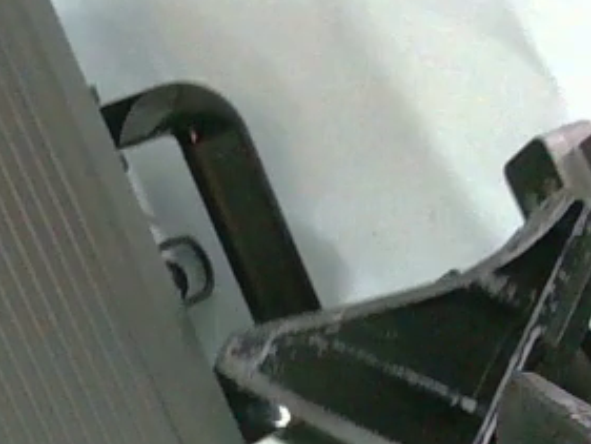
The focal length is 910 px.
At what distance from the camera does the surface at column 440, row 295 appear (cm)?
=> About 27.9 cm.
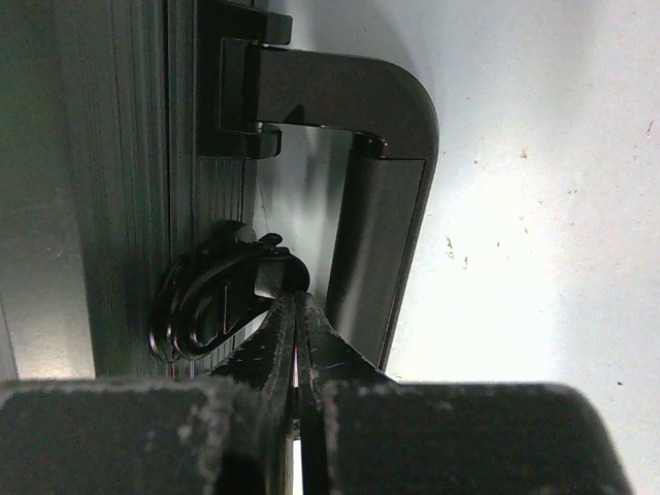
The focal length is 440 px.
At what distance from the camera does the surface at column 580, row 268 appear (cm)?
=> About 14.6 cm.
